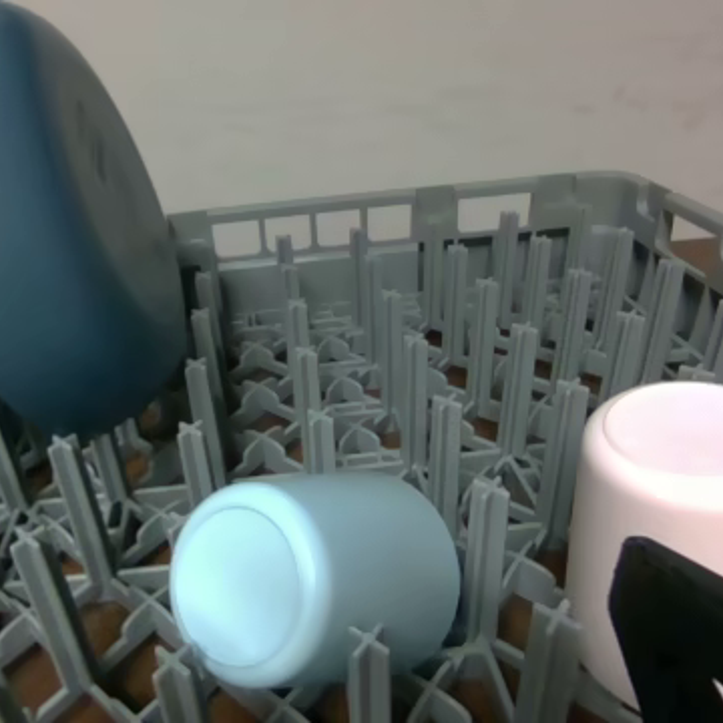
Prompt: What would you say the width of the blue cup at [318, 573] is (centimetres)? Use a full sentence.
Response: The width across the blue cup at [318, 573] works out to 6.3 centimetres.

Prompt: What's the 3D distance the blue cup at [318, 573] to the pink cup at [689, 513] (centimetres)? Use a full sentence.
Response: The distance from the blue cup at [318, 573] to the pink cup at [689, 513] is 9.9 centimetres.

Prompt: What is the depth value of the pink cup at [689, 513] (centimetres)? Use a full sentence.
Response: From the viewpoint of this photo, the pink cup at [689, 513] is 16.8 centimetres away.

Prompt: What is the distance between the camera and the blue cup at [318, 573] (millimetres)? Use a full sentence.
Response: The depth of the blue cup at [318, 573] is 181 millimetres.

